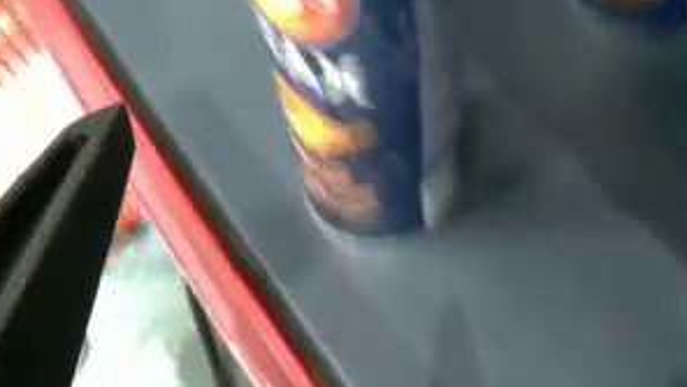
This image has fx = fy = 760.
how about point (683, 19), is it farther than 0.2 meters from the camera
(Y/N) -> Y
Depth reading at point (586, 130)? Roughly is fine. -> approx. 0.34 meters
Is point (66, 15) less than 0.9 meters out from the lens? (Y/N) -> Y
